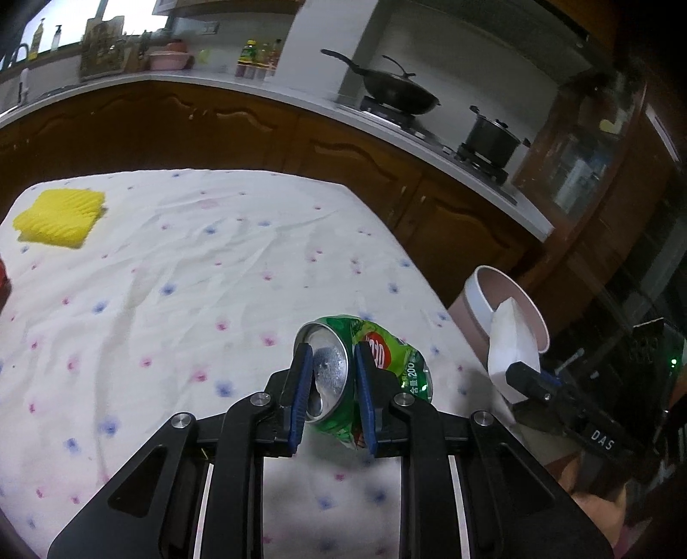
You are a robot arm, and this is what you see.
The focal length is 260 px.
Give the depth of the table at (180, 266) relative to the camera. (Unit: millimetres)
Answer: 239 millimeters
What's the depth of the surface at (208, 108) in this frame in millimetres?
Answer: 817 millimeters
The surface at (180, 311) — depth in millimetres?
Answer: 205 millimeters
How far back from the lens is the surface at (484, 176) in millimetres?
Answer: 826 millimeters
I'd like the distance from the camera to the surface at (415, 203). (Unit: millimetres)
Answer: 807 millimeters
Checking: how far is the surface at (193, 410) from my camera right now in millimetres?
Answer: 154 millimeters
